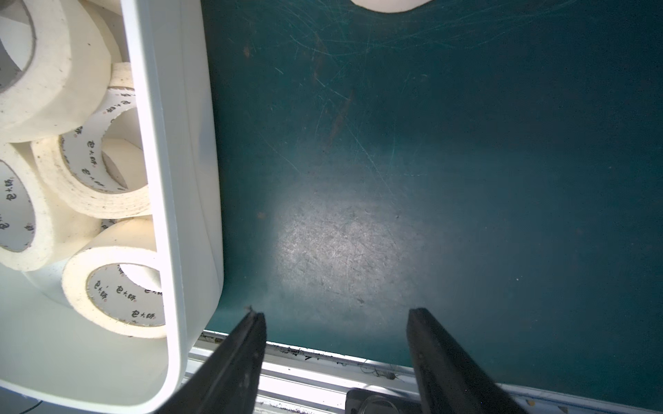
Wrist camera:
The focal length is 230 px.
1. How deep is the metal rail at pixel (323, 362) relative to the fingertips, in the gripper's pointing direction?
9.4 cm
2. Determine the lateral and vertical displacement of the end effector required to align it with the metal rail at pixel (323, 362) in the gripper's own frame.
left 0.8 cm / down 17.7 cm
